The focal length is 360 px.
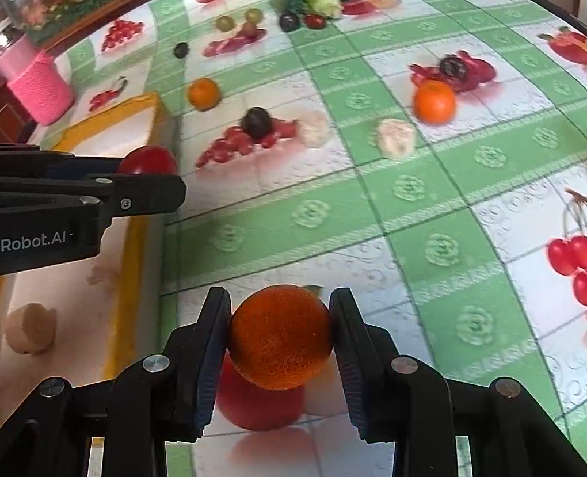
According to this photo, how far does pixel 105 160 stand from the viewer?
161 mm

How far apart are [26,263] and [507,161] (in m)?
0.269

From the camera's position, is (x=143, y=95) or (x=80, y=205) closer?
(x=80, y=205)

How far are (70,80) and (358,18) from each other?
0.519m

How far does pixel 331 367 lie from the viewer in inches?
6.92

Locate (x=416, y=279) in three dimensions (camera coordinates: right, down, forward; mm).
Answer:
(69, 24, 189)

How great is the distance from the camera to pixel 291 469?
15.0cm

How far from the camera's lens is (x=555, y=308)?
0.512ft

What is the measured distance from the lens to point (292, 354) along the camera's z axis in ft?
0.330

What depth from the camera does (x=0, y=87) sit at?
0.970m

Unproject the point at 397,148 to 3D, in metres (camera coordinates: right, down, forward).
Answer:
(0.072, -0.060, 0.230)

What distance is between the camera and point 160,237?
240mm

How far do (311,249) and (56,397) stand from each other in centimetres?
17.1

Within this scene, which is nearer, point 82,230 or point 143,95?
point 82,230

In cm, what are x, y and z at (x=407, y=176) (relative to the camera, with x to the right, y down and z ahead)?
(7.8, -4.1, 22.8)

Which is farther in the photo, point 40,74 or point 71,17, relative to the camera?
point 71,17

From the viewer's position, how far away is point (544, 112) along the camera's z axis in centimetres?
22.6

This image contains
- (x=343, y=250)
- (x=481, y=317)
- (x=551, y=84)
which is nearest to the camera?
(x=481, y=317)

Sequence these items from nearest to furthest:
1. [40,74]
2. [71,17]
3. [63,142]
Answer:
[63,142]
[40,74]
[71,17]

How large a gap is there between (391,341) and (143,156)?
0.139 meters

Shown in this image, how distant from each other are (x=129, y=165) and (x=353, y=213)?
0.137m

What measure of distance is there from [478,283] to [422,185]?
0.077 m

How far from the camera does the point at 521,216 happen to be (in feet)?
0.622
